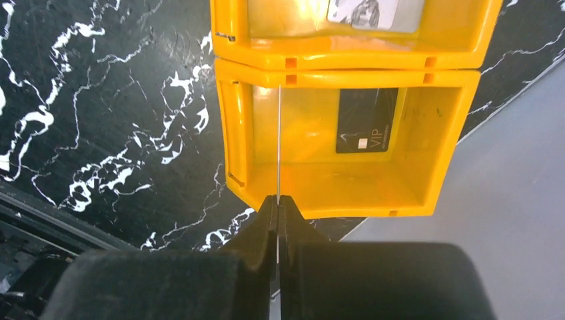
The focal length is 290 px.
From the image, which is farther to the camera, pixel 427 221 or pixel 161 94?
pixel 427 221

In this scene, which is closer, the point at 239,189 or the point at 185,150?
the point at 239,189

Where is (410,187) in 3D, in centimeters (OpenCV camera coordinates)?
(11.3, 2.1, 25.6)

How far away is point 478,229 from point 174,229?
1.043 ft

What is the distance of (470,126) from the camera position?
0.289m

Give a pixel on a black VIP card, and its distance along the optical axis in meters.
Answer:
(366, 120), 0.278 meters

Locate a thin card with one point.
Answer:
(279, 133)

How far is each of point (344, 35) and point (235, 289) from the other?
24.3 cm

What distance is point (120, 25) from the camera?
0.770 feet

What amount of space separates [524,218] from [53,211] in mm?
468

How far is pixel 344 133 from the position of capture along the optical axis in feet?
0.932

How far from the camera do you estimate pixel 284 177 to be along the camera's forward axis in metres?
0.279

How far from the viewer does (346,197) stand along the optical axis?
0.252 meters

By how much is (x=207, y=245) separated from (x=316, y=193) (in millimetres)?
175

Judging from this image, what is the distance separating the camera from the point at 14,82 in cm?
25.4

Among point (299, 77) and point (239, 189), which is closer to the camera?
point (299, 77)

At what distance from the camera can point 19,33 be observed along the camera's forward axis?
235 mm

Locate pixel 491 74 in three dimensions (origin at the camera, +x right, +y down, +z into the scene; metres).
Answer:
(0.192, -0.082, 0.264)

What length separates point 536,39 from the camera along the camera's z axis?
25.0cm

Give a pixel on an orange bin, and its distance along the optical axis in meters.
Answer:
(333,190), 0.261 meters
